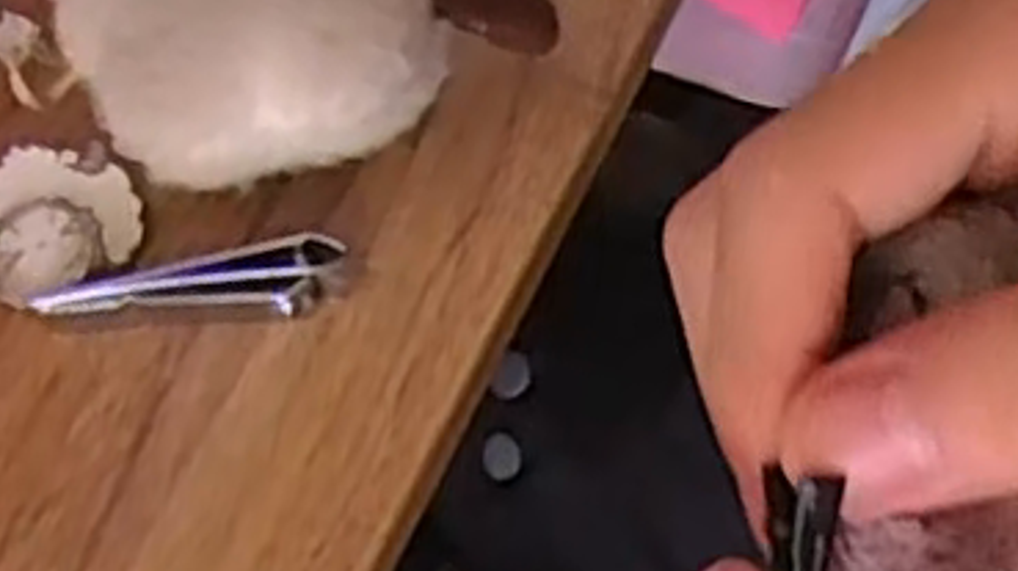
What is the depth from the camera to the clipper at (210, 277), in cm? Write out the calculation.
Edge pixels: (27, 311), (347, 253)
True size across the line of sight: about 5.9 cm
Size in the image = sqrt((347 - 27)^2 + (311 - 253)^2) = 325 px
Focal length: about 1630 px
Distance from the camera = focal length * true size / size in the image = 1630 * 5.9 / 325 = 29.6 cm
